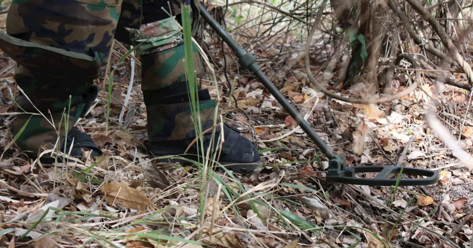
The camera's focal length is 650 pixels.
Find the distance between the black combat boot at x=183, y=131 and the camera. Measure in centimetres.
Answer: Depth: 176.1 centimetres.
